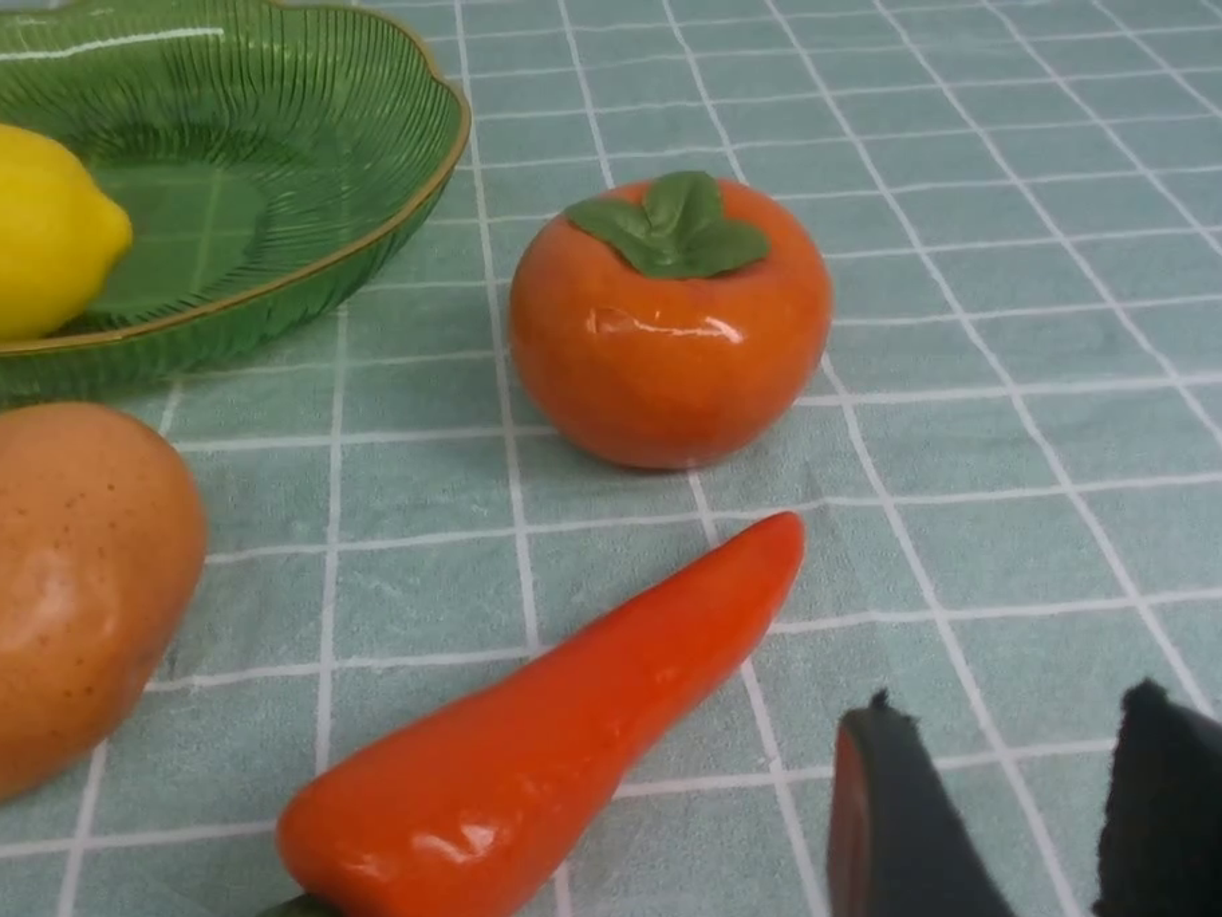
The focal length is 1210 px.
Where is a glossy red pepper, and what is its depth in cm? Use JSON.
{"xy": [541, 724], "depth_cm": 23.4}
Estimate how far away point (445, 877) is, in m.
0.204
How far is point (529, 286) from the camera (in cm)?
30.5
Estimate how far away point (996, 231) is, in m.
0.412
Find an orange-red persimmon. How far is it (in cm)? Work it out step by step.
Location: (669, 337)
Endpoints: (519, 376), (826, 269)
Size in the image = √((826 − 519)² + (376 − 269)²) = 325 px
Actual size ≈ 8.3 cm
Distance = focal length × actual size / size in the image = 1210 × 8.3 / 325 = 30.9 cm
